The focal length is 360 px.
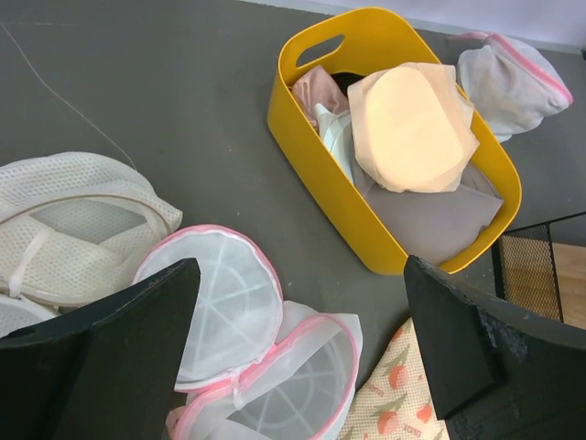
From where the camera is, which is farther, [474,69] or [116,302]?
[474,69]

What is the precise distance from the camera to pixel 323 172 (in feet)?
1.29

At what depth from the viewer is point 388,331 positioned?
1.502ft

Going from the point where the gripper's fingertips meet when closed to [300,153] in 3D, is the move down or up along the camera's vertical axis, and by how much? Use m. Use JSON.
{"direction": "up", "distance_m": 0.098}

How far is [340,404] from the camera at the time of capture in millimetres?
276

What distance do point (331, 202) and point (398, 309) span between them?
0.570ft

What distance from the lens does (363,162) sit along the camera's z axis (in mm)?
387

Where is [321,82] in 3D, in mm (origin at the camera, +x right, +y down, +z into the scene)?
(30, -170, 442)

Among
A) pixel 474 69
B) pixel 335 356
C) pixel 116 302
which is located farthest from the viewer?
pixel 474 69

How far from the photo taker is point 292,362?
374 millimetres

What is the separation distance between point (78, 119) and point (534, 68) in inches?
24.14

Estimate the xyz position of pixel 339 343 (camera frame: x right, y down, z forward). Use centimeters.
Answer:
(4.3, 12.6, 36.8)

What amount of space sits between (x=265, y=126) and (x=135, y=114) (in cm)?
16.3

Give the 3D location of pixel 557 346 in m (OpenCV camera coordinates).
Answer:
(0.044, 0.021, 0.060)

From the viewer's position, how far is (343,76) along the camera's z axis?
512 mm

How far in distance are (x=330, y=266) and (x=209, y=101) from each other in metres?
0.27

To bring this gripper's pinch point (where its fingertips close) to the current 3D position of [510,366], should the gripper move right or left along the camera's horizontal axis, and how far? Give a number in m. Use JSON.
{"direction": "right", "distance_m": 0.043}

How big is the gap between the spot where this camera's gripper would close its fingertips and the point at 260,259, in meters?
0.25

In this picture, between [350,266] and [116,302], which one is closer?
[116,302]

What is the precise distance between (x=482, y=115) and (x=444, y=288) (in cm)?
52.1

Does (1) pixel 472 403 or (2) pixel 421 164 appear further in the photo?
(2) pixel 421 164

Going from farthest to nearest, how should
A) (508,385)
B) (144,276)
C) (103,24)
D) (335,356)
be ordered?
(103,24)
(335,356)
(144,276)
(508,385)

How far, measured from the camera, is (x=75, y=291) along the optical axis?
349mm

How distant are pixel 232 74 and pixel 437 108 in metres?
0.27

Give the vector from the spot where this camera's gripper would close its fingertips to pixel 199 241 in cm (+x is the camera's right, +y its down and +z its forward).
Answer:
(-10.4, 0.3, 22.6)

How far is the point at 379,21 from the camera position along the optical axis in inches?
17.61

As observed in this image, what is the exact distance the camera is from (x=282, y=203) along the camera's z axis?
459mm
